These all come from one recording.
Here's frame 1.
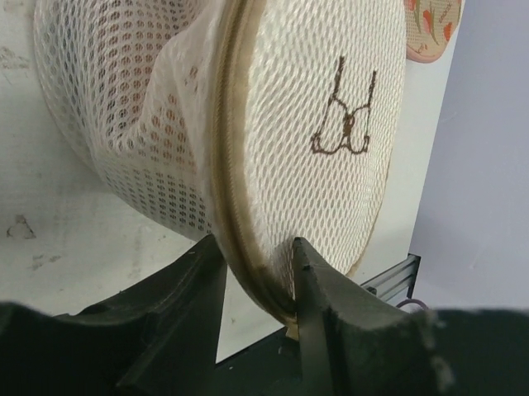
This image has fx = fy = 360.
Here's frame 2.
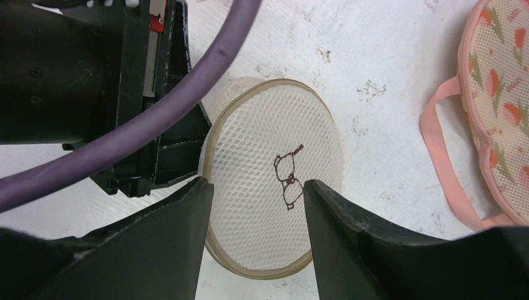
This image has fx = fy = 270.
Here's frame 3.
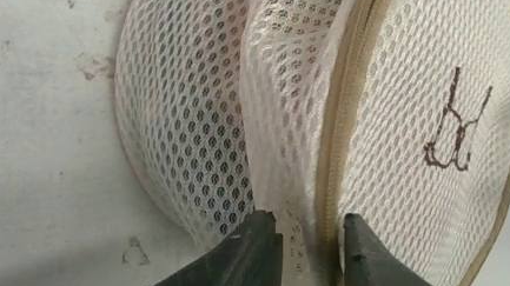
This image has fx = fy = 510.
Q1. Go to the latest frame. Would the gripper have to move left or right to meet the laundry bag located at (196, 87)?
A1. Pretty sure it's left.

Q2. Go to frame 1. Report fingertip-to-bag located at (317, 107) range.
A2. Estimated at 60 millimetres.

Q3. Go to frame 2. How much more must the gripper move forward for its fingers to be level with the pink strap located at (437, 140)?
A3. About 134 millimetres.

